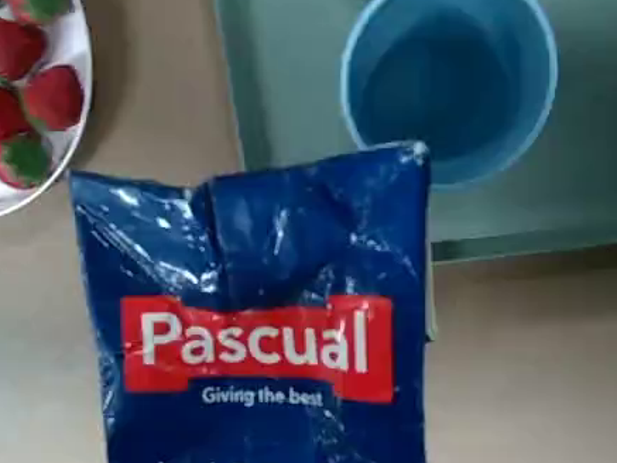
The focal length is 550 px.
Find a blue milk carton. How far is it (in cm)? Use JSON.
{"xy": [271, 419], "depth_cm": 10.3}
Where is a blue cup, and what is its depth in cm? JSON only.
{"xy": [449, 86], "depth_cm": 29.0}
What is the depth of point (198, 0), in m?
0.30
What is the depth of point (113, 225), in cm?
10.1
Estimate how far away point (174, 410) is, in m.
0.10
